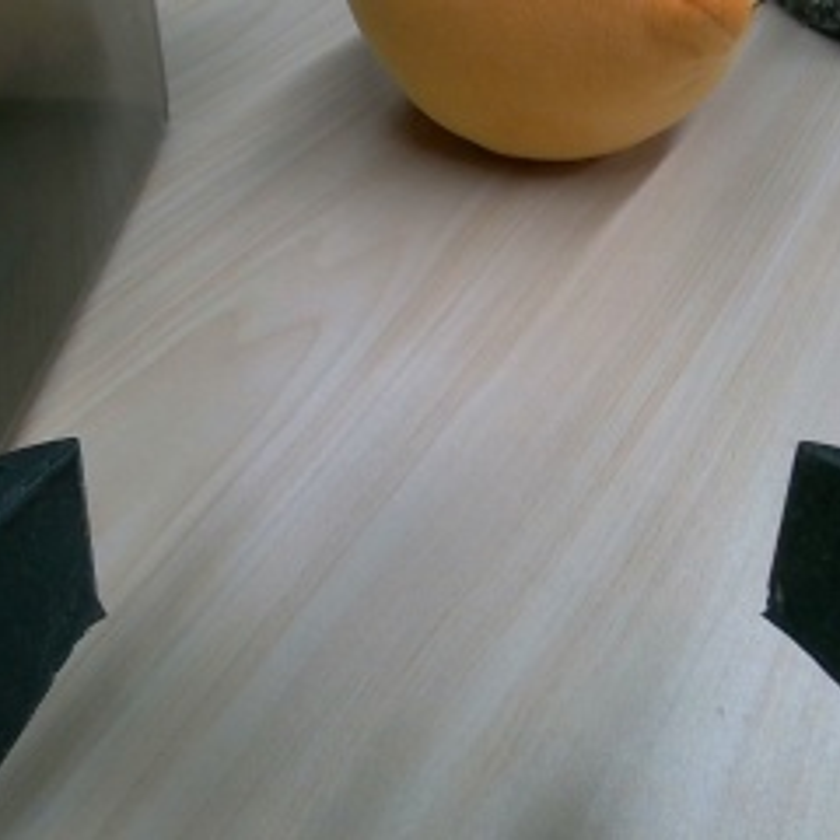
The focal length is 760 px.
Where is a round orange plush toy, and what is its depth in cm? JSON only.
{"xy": [558, 78], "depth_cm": 19.8}
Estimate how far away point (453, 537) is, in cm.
16.5
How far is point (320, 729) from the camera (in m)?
0.141
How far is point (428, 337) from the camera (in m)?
0.203
